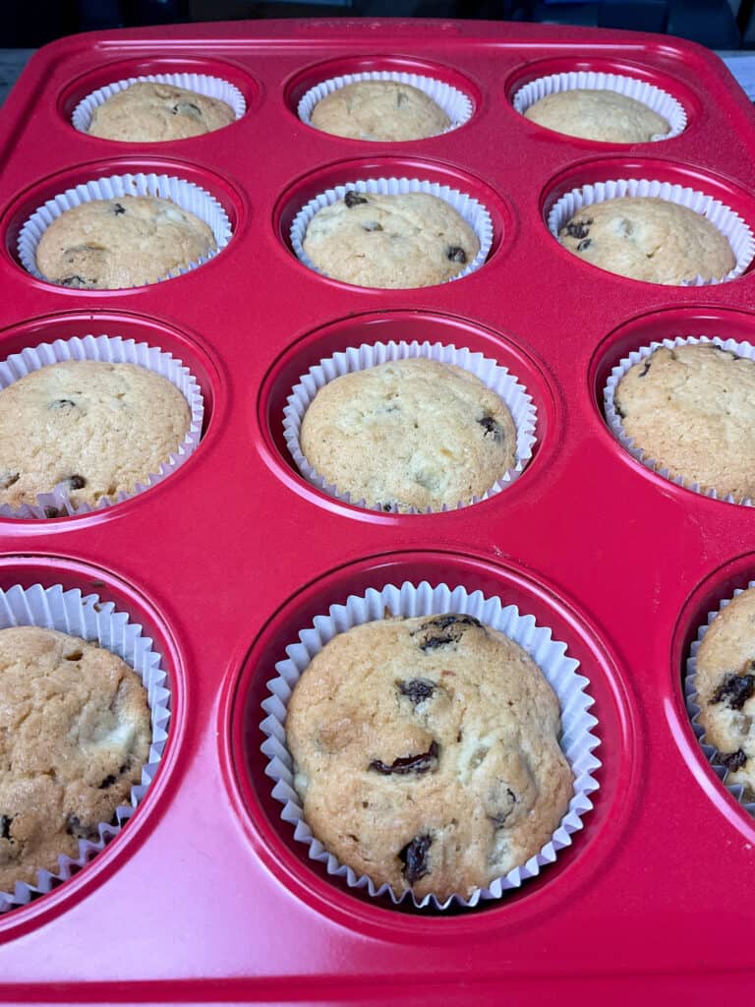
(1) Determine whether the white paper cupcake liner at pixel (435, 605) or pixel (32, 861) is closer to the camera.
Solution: pixel (32, 861)
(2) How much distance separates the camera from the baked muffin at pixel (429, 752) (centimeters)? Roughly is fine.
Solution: 22
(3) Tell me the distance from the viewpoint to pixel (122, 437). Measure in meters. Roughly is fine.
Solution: 0.27
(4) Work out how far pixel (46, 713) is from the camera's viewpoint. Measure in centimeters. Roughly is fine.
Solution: 22
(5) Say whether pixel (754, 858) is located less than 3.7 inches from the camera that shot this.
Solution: Nope.
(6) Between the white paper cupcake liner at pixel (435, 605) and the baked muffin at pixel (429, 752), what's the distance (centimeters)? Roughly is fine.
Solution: 4
